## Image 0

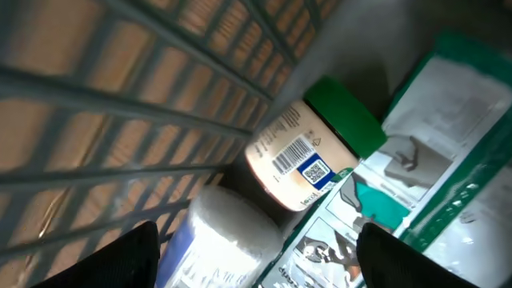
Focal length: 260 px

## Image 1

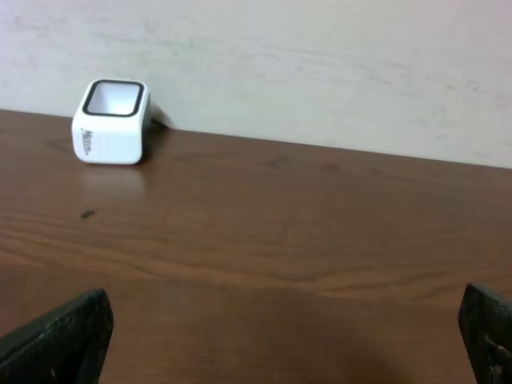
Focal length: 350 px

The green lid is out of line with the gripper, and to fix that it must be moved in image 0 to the left.
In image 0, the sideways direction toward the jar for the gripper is right.
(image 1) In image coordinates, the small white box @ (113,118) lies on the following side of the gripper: left.
